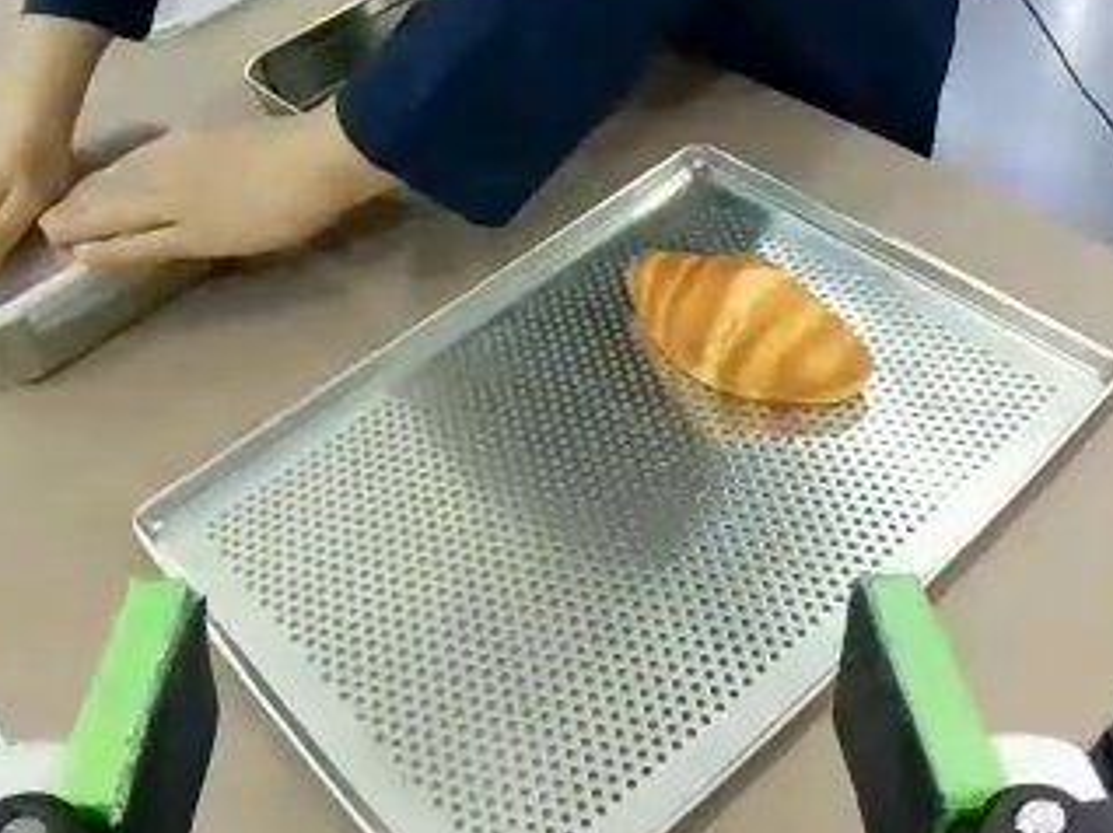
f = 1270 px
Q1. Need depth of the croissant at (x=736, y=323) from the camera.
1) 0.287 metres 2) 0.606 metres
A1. 2

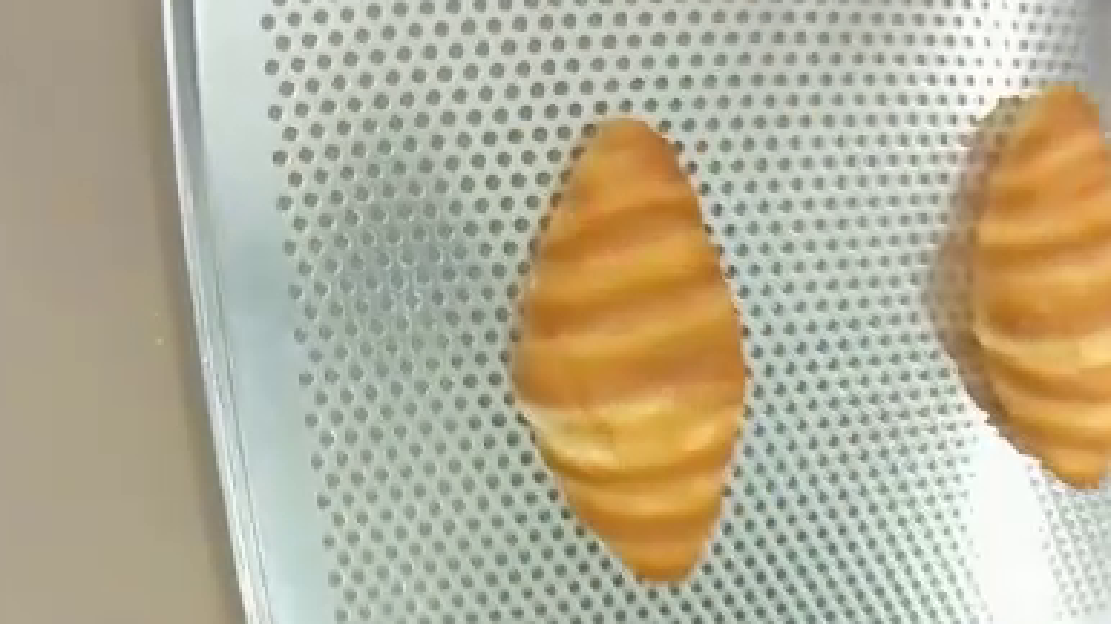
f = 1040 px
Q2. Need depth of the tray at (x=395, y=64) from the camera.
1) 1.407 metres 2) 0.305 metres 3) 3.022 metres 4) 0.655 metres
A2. 2

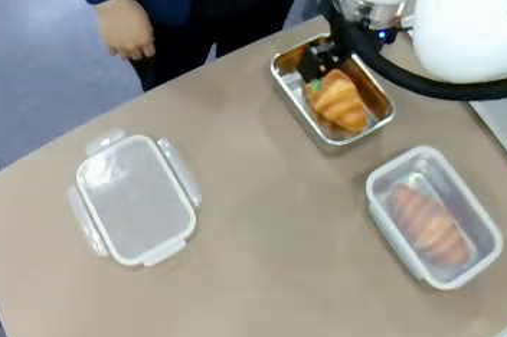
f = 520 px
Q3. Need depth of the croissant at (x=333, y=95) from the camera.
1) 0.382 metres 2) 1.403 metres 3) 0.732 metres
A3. 3

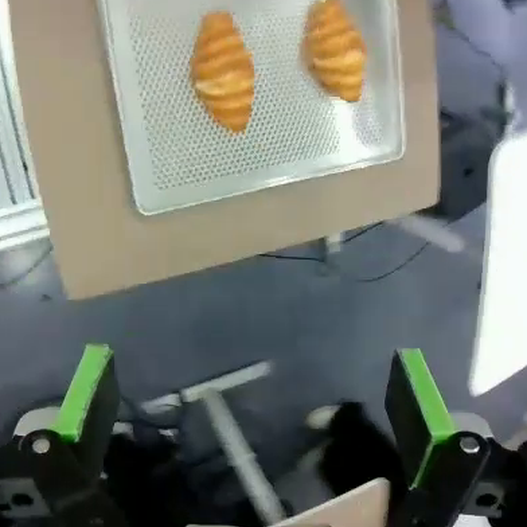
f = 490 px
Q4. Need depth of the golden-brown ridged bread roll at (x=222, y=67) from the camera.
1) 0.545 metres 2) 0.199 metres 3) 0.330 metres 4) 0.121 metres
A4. 1

